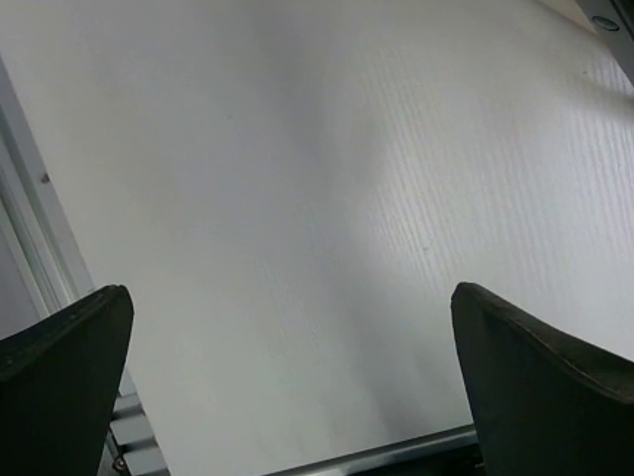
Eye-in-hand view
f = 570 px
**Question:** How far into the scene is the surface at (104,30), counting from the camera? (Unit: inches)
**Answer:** 14.6 inches

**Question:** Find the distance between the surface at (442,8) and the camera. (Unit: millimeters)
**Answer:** 358 millimeters

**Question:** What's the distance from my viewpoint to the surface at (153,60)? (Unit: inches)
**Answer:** 14.7 inches

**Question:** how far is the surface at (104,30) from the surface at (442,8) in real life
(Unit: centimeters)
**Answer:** 22.0 centimeters

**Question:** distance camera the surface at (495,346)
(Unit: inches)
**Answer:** 4.7 inches

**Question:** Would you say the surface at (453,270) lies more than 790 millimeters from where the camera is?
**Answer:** no

